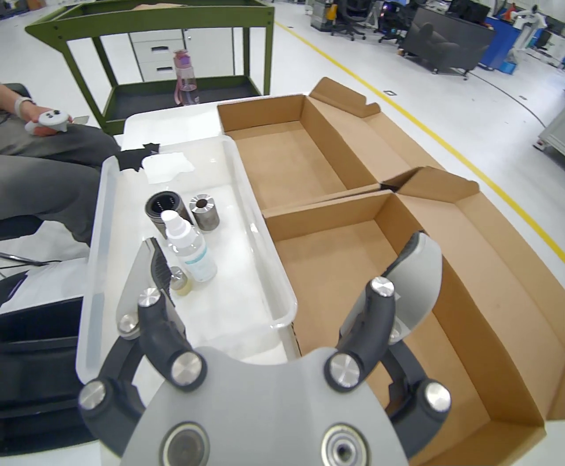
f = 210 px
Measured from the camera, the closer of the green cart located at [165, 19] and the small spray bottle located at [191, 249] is the small spray bottle.
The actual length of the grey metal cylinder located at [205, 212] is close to 6 cm.
